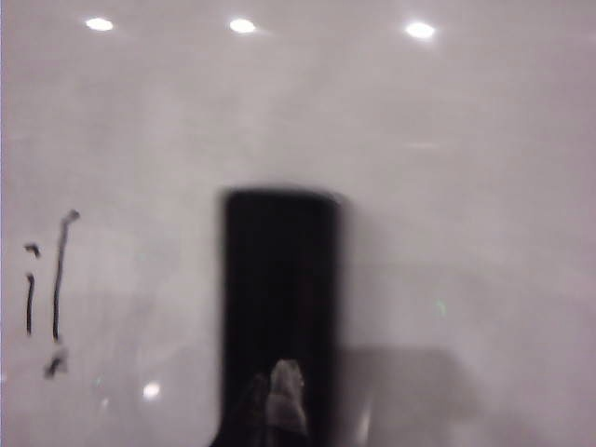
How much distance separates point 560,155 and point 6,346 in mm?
325

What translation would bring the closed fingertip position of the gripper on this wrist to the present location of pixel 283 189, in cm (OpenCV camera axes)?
(0.0, -5.3, 10.5)

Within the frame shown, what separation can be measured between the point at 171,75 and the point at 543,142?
171 mm

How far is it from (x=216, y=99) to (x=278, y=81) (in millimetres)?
33

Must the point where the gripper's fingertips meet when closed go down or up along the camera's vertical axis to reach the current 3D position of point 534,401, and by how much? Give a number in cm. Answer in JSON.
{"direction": "down", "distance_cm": 3.8}

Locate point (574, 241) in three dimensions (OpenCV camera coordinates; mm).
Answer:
(108, 8, 169)

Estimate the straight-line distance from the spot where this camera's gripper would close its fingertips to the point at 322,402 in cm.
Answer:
12.1

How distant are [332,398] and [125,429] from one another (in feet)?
0.43

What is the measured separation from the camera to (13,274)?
25.7 cm

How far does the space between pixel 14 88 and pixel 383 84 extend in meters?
0.20

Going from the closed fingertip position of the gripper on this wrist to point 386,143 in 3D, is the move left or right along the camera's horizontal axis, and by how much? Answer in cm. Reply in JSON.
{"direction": "right", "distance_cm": 4.5}

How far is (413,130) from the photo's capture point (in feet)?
0.60

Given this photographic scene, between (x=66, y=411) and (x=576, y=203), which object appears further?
(x=66, y=411)

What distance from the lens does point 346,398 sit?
7.99 inches

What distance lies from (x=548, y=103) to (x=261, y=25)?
0.13 m

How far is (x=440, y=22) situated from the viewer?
17.3 cm

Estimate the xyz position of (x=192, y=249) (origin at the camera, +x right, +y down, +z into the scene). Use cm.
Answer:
(-5.7, 1.4, 21.8)

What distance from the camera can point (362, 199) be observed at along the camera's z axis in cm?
19.1

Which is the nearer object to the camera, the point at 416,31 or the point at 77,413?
the point at 416,31

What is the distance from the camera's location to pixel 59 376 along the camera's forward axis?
0.26 metres

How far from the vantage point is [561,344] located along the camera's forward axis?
0.570ft

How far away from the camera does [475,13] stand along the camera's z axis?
16.7 centimetres

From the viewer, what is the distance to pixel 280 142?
0.20 metres

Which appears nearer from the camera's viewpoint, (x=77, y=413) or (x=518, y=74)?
(x=518, y=74)

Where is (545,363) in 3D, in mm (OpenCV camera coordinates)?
(100, 59, 176)
